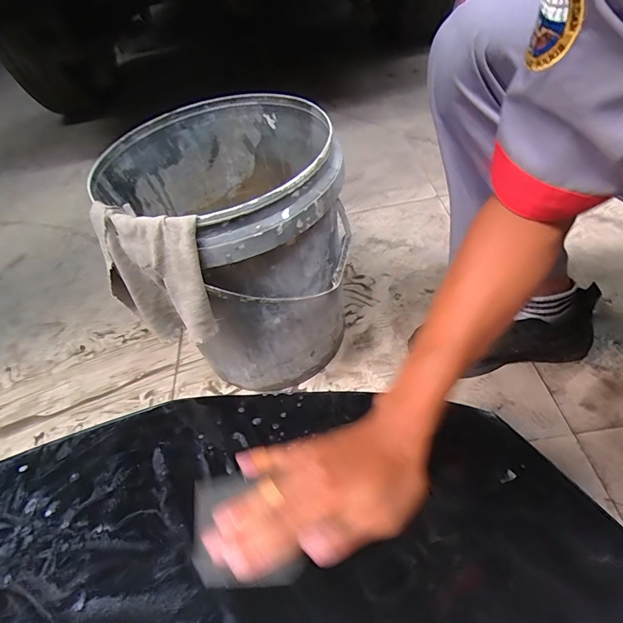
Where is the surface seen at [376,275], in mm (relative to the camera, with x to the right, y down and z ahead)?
(134, -74, 821)

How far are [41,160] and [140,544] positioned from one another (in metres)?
1.77

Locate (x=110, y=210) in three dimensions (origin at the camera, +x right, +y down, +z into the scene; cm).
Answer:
(-20.9, -10.4, 41.3)

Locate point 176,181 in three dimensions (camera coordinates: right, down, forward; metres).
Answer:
(-0.216, -0.208, 0.636)

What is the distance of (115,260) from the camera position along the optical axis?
44.0 centimetres

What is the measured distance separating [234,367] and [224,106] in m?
0.40

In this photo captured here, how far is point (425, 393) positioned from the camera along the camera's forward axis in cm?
31.9

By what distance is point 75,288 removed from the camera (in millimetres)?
933

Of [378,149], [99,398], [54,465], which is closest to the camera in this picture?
[54,465]

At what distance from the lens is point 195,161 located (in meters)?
0.64

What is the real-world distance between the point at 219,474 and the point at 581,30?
399mm

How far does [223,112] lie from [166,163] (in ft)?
0.39

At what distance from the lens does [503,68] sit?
33.9 cm

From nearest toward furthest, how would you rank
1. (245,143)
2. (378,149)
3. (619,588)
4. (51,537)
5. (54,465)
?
(619,588)
(51,537)
(54,465)
(245,143)
(378,149)

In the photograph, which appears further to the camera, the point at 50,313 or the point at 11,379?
the point at 50,313

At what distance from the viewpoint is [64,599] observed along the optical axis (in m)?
0.29

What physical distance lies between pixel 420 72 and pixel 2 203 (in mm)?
1542

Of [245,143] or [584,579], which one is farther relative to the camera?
[245,143]

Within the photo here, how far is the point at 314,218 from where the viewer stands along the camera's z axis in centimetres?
44.2

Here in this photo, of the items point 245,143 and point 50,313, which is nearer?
point 245,143

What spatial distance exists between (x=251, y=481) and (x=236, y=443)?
0.05 meters

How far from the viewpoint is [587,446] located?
0.55m

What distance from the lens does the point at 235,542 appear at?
0.29m
